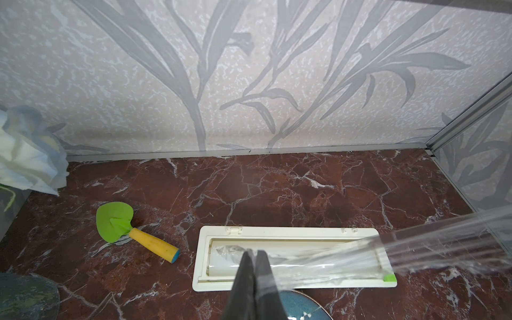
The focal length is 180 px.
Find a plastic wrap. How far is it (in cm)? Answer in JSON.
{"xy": [457, 241], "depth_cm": 44.4}
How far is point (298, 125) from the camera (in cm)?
51.6
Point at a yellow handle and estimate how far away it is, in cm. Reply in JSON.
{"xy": [159, 247], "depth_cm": 34.2}
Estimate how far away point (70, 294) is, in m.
0.311
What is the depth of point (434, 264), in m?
0.407
